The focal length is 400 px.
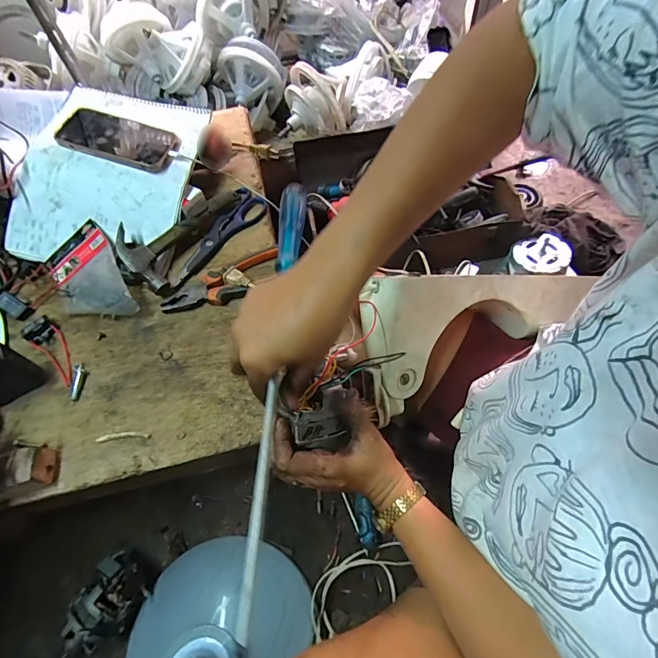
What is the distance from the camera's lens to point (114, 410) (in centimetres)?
49.6

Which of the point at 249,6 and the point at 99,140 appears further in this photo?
the point at 249,6

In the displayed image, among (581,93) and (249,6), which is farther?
(249,6)

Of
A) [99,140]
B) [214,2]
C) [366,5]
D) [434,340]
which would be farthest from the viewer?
[366,5]

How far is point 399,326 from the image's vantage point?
424mm

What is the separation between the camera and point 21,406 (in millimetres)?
504

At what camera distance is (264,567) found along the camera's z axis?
658 mm

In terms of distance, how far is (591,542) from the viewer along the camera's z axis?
21.2cm

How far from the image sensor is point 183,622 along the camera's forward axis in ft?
2.028

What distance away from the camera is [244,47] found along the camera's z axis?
85.7 centimetres

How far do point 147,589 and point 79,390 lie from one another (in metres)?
0.375

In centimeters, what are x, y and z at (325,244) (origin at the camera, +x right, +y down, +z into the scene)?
(-0.3, -6.0, 28.8)

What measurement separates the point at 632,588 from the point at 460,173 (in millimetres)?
259

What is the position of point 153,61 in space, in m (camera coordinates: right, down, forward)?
(-0.373, -0.569, 0.859)

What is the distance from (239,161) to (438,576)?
670mm

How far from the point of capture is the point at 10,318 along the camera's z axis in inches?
22.18

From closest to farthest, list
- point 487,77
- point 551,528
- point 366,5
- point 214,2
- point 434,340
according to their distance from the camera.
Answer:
1. point 551,528
2. point 487,77
3. point 434,340
4. point 214,2
5. point 366,5

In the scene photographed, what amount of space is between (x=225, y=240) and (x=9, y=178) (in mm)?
323

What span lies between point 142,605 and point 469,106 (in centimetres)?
81.4

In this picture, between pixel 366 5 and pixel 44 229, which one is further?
pixel 366 5

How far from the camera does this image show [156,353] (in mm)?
531

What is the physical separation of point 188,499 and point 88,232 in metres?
0.500

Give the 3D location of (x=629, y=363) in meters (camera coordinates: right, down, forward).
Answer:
(0.157, 0.018, 0.211)
